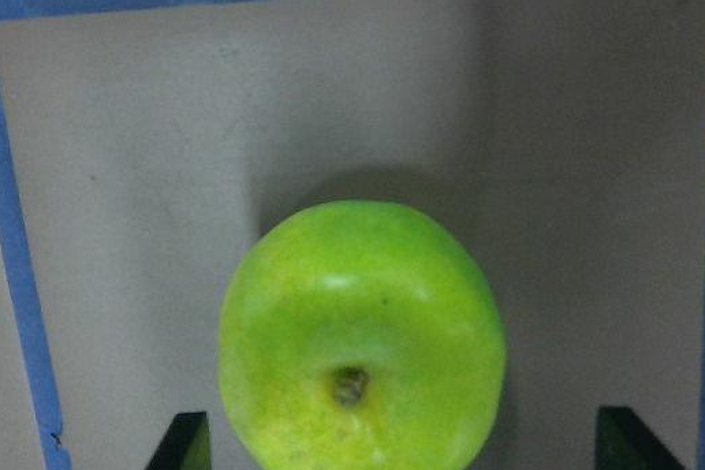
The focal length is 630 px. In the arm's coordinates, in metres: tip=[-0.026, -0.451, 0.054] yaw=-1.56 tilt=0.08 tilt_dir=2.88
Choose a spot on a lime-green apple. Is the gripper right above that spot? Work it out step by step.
Lime-green apple: pixel (362, 350)
Where the gripper would land: (398, 423)
Error right in the image ≈ -0.009 m
Error up in the image ≈ 0.020 m
Image right, in the arm's axes = (cos(yaw), sin(yaw)) = (cos(-1.56), sin(-1.56)) = (0.011, -1.000)
Image up, in the arm's axes = (-sin(yaw), cos(yaw)) = (1.000, 0.011)
Move = error right × image right + error up × image up = -0.009 × (0.011, -1.000) + 0.020 × (1.000, 0.011) = (0.020, 0.009) m
New position = tip + move = (-0.026, -0.451) + (0.020, 0.009) = (-0.006, -0.442) m
Distance to move = √(0.020² + 0.009²) = 0.022 m
Lined up (within 0.02 m)? 0.022 ≥ 0.02, so no
